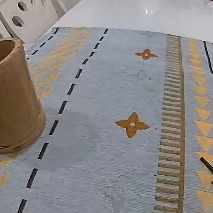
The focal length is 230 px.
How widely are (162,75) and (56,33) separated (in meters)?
0.316

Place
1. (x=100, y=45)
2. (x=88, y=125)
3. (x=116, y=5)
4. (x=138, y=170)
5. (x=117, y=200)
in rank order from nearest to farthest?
(x=117, y=200) → (x=138, y=170) → (x=88, y=125) → (x=100, y=45) → (x=116, y=5)

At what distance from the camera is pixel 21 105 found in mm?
263

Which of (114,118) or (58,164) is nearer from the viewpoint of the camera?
(58,164)

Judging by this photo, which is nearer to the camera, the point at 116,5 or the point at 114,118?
the point at 114,118

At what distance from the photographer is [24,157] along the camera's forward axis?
28.2 centimetres

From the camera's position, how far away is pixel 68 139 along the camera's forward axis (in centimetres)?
30.0

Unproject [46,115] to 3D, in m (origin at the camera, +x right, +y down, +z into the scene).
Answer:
(-0.089, 0.010, 0.338)

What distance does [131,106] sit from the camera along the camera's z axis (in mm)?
339

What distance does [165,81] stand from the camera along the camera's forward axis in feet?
1.239

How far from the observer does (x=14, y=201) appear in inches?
9.35

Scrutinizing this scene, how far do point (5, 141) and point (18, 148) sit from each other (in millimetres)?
22

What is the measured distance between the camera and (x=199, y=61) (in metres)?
0.448

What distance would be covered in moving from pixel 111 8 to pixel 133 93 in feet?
1.524

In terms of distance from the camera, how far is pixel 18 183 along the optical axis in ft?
0.836

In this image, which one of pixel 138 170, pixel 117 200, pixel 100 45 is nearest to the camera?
pixel 117 200

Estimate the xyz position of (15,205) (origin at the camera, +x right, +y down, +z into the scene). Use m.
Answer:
(-0.107, 0.107, 0.233)

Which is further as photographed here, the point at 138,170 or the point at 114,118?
the point at 114,118

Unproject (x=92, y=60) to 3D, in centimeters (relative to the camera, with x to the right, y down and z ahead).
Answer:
(-2.6, -9.0, 44.1)

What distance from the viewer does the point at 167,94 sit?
1.167ft

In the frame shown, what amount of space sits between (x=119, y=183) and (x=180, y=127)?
0.119 m

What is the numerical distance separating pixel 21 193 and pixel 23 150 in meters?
0.064

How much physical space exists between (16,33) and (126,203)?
58.1cm
